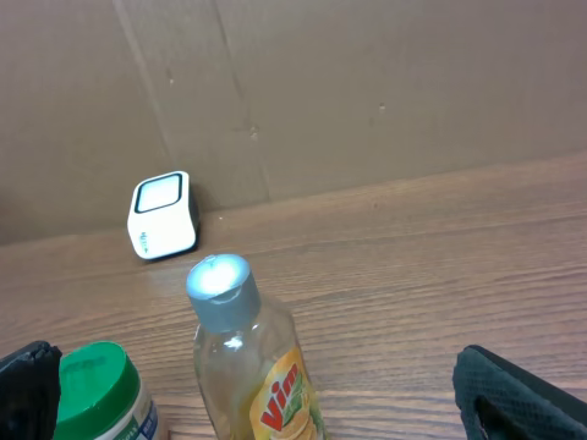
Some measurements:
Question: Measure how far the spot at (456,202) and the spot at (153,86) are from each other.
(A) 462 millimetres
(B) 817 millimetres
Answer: A

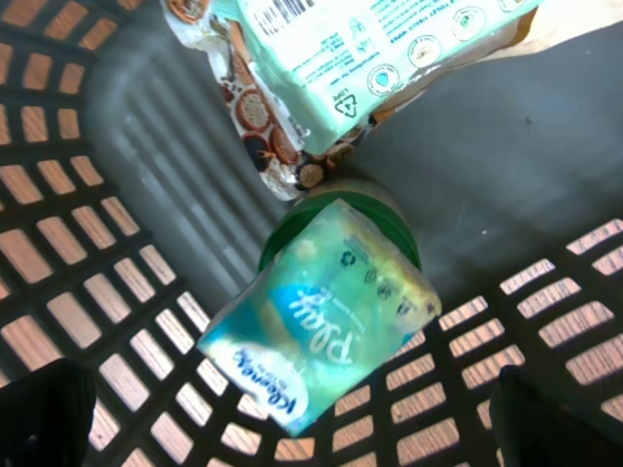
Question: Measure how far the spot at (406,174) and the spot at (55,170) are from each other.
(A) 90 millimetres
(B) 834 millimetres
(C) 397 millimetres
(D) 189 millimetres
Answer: D

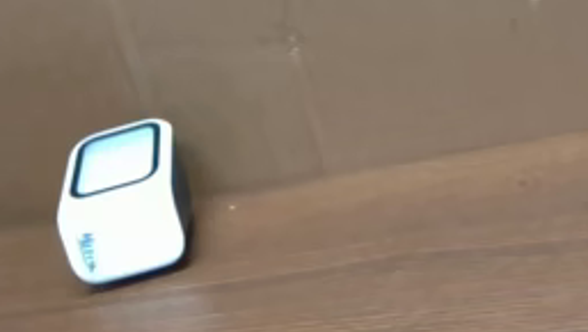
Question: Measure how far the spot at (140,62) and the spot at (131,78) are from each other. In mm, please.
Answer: 18 millimetres

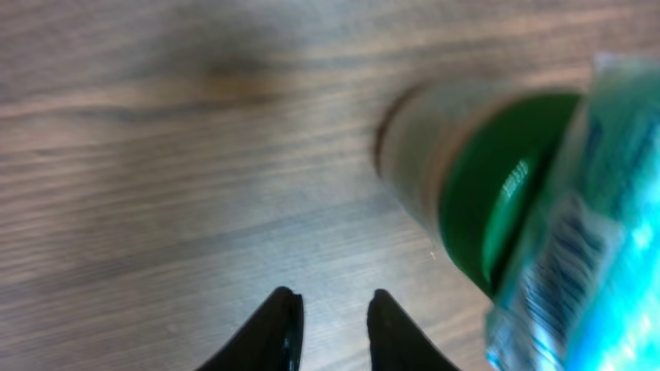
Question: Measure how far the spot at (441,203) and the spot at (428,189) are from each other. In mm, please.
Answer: 9 millimetres

